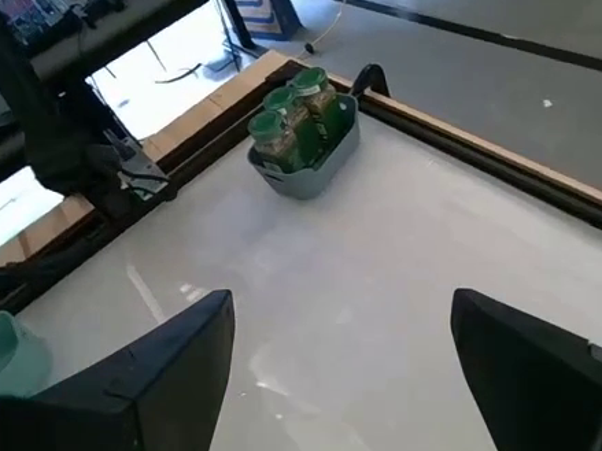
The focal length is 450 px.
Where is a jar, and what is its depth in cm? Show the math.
Location: (277, 148)
Endpoints: (259, 113), (290, 171)
Size in pixels = √((290 − 259)² + (171 − 113)²) = 66 px
Real size ≈ 8.1 cm
Distance from the camera = focal length × real size ÷ size in pixels = 450 × 8.1 ÷ 66 = 55.2 cm
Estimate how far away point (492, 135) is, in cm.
174.7
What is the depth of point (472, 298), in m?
0.098
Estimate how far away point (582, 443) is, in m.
0.064
